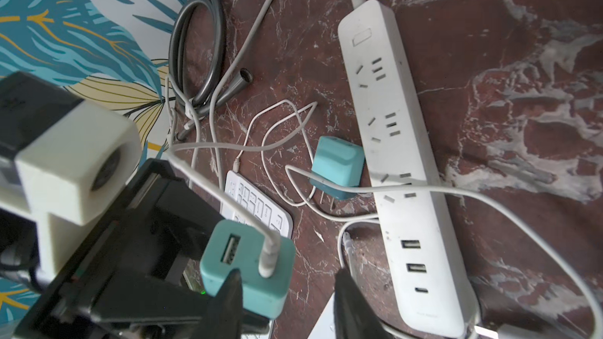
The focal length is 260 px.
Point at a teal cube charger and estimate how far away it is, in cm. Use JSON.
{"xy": [232, 252], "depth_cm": 11.8}
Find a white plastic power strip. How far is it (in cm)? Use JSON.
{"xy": [434, 293], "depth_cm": 16.4}
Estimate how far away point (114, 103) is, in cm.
58.7
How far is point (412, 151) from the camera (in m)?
0.176
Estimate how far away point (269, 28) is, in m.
0.339
